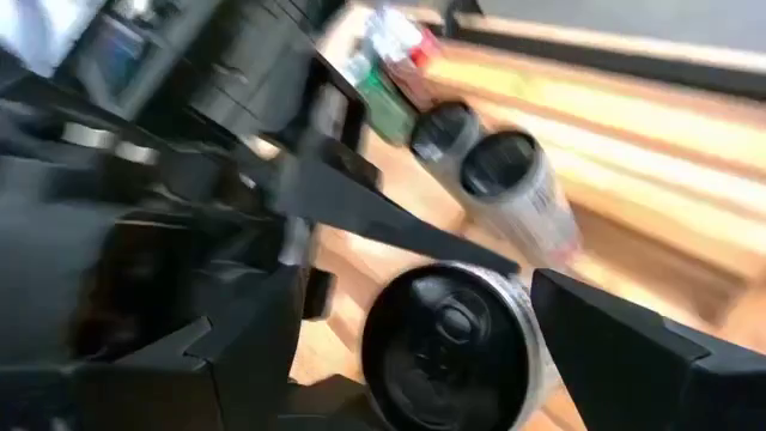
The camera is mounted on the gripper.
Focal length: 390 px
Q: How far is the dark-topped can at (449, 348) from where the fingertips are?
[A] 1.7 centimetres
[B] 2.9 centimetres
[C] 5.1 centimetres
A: [B] 2.9 centimetres
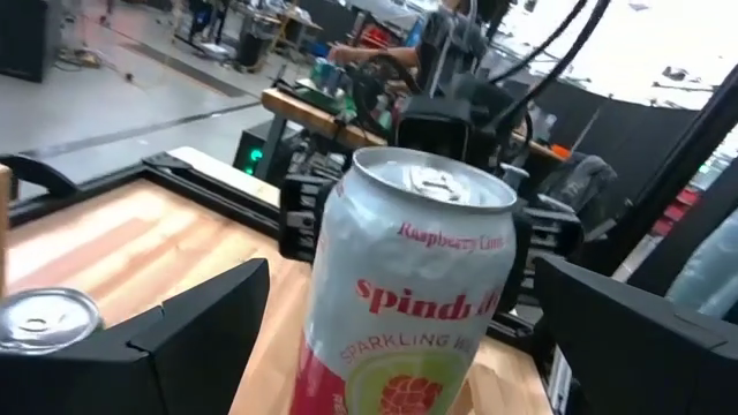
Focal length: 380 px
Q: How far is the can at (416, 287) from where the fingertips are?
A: 1.0 centimetres
